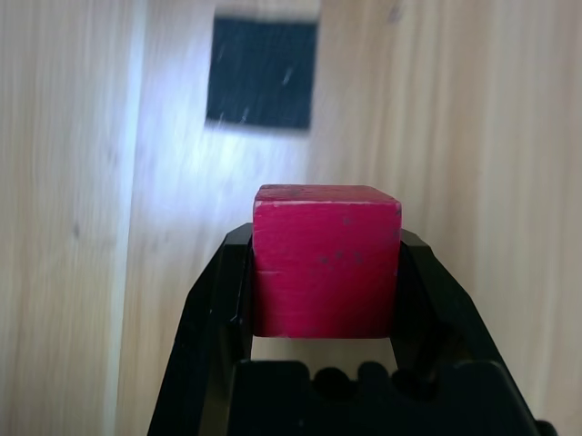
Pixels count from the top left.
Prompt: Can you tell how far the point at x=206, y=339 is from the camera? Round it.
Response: Approximately 8 centimeters.

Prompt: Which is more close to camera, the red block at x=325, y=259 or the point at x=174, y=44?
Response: The red block at x=325, y=259 is closer.

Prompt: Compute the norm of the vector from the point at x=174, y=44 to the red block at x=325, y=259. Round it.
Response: 13 centimeters

